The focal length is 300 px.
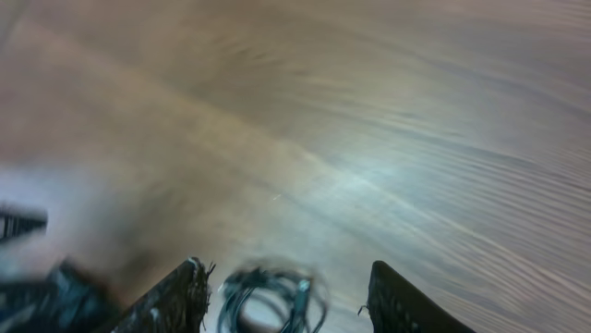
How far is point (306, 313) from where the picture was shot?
443mm

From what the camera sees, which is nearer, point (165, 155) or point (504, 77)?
point (504, 77)

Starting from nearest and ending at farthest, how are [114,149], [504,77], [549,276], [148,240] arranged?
[549,276] → [504,77] → [148,240] → [114,149]

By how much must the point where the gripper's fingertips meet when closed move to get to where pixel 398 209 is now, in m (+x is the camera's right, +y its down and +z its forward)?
(0.154, 0.030, 0.340)

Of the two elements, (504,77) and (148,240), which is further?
(148,240)

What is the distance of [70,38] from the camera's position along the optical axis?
61.1 cm

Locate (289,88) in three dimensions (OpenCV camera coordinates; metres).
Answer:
(-0.005, -0.126, 0.495)

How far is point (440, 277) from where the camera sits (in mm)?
412

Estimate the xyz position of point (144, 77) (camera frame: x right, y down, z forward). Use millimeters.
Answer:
(-278, -164, 559)

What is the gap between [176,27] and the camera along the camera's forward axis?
55.8 centimetres

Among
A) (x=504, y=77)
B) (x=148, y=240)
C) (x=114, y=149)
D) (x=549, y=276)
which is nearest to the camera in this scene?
(x=549, y=276)

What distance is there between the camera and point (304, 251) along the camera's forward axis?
0.455m

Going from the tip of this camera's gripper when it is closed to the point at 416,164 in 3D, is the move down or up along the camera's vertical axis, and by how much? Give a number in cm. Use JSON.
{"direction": "up", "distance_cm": 3.6}

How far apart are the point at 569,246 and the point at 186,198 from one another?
1.816 feet

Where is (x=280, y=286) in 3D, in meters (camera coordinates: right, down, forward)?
(-0.019, 0.185, 0.456)

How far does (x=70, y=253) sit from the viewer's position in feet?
1.778

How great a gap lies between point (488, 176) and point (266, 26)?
0.422 m

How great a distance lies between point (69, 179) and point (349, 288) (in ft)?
1.784

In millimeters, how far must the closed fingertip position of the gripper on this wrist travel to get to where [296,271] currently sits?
381

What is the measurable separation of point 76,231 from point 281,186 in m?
0.396

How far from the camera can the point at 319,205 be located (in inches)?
18.07

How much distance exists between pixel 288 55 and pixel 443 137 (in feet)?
0.910

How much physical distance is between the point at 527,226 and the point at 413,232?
14.7 cm

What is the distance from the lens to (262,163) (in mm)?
487

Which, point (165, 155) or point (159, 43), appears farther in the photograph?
point (159, 43)

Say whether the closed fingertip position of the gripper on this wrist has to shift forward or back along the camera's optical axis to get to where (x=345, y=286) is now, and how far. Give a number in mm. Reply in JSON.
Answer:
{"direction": "forward", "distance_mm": 341}

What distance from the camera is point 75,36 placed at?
60.8 centimetres
